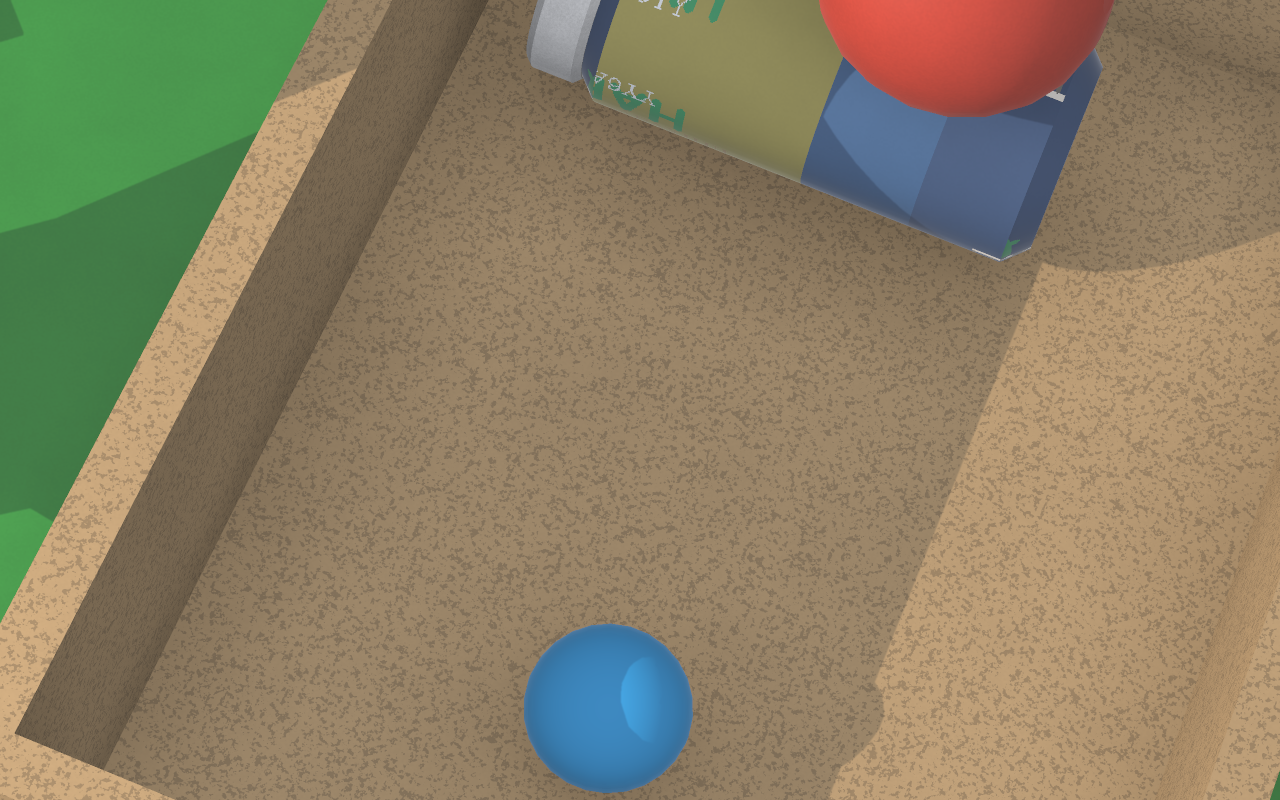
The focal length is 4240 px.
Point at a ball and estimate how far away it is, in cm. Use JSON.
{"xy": [608, 708], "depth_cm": 97.8}
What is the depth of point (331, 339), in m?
1.059
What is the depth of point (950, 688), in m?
1.034
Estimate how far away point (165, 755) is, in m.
1.000
